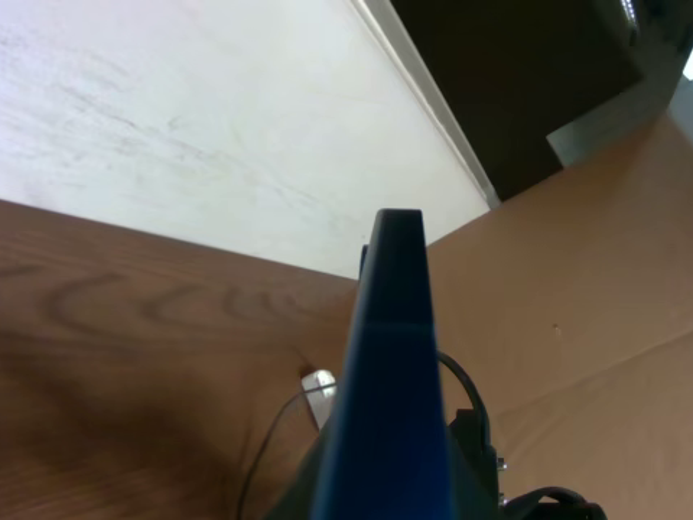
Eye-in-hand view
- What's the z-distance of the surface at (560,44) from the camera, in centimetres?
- 64.8 centimetres
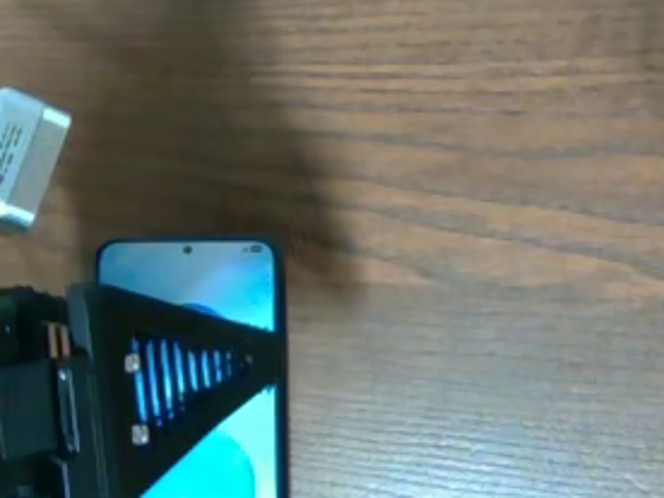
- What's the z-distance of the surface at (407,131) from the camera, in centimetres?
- 32.2 centimetres
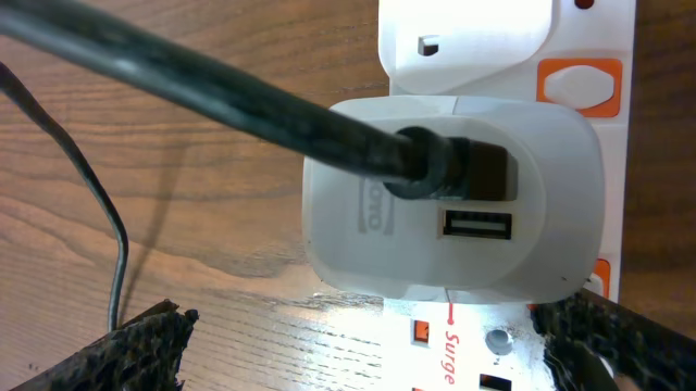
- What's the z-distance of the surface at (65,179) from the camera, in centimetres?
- 23.2 centimetres
